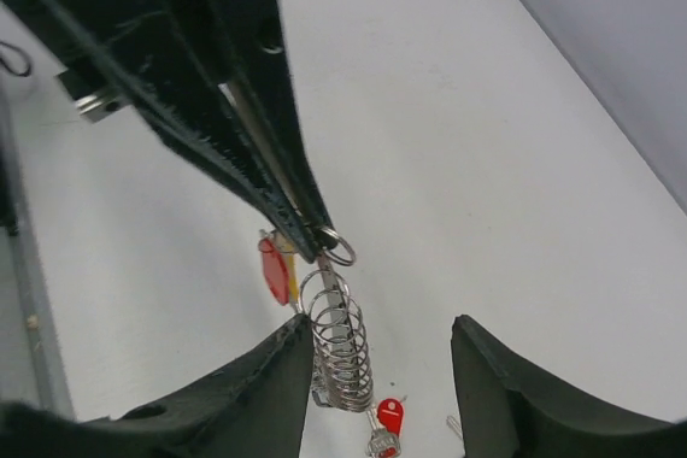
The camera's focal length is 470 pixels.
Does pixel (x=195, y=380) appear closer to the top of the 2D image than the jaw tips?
no
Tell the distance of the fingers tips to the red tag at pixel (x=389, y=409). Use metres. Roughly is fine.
0.27
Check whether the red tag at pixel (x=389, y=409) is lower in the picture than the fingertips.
yes
